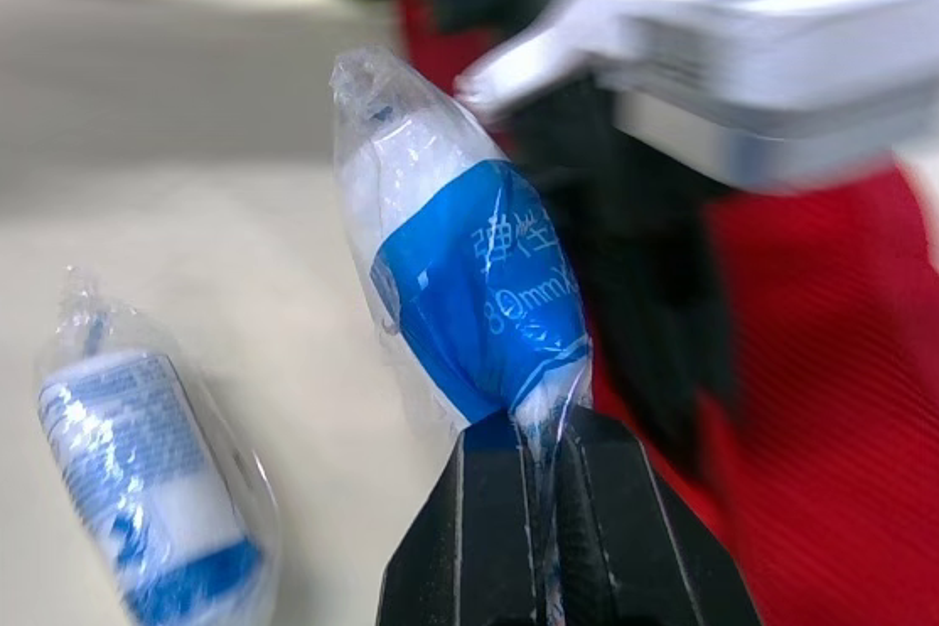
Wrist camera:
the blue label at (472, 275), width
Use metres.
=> Around 0.027 m.
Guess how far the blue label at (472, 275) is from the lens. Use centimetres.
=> Around 9.6 cm.
